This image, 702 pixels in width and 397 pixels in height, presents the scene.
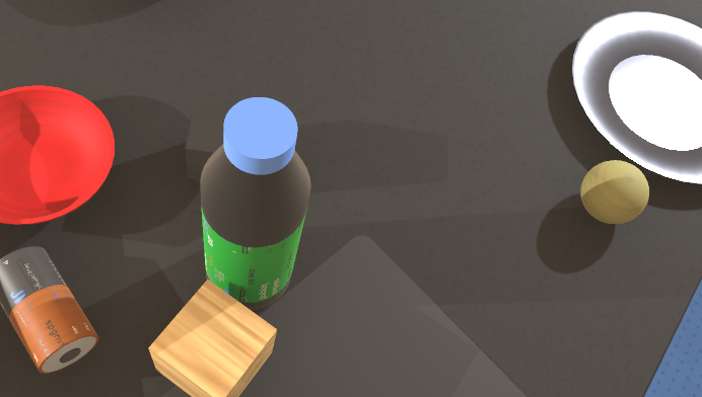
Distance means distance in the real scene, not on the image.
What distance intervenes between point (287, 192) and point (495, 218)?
0.669 feet

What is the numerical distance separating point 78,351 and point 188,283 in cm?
7.2

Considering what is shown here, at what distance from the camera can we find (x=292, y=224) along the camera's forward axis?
31.8 centimetres

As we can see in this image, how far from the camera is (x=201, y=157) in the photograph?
41.0 centimetres

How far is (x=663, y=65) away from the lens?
54.8 cm

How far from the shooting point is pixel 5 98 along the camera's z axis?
1.378 ft

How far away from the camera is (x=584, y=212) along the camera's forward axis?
0.48m

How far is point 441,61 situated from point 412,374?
0.783 ft

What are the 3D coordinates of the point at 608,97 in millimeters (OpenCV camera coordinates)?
(195, -76, 521)

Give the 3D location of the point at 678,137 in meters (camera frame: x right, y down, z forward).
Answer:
(0.245, -0.046, 0.516)

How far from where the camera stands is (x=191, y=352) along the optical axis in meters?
0.34

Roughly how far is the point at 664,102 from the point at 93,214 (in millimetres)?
422

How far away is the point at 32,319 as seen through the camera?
0.35 metres

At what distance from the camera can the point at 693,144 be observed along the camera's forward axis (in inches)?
20.26

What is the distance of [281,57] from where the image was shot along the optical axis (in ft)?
1.63

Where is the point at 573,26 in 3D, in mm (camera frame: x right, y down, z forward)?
(181, -140, 557)
